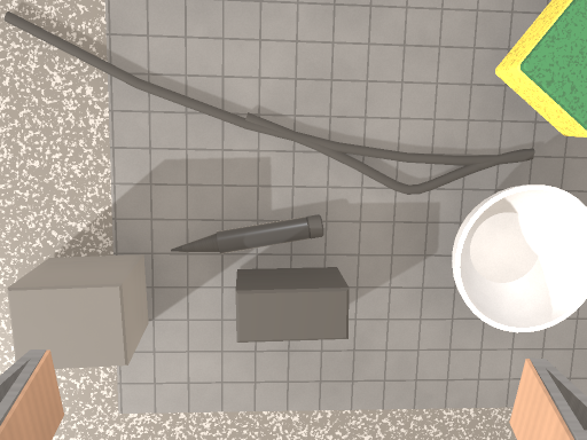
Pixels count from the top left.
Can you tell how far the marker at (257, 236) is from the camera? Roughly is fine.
330 mm
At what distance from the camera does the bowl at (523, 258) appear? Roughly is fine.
355 mm
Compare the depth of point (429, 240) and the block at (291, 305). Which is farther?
point (429, 240)
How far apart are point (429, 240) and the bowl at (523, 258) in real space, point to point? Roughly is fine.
61 mm
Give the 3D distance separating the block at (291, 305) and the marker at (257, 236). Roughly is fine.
48 mm
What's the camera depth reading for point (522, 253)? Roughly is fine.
355 mm
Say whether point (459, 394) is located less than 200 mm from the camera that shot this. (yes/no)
no
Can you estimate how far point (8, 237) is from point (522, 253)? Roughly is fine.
313 mm
